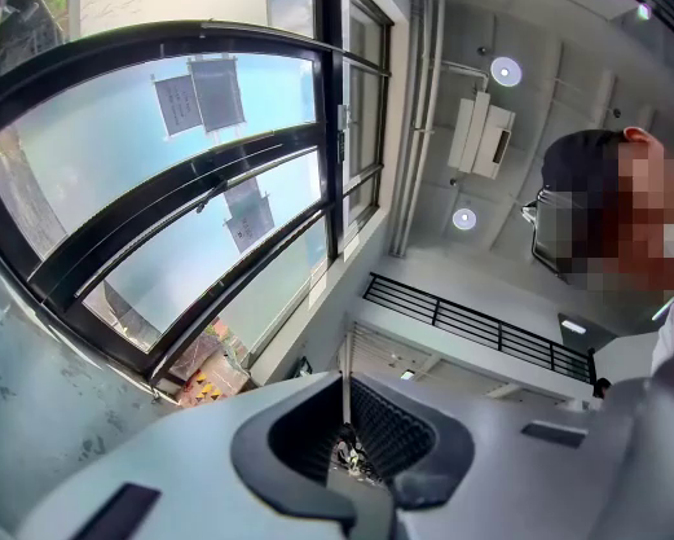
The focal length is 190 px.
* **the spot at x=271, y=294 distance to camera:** 2.07m.
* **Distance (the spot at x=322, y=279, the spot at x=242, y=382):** 1.90m.
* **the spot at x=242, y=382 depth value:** 1.12m.
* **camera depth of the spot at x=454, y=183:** 4.09m.
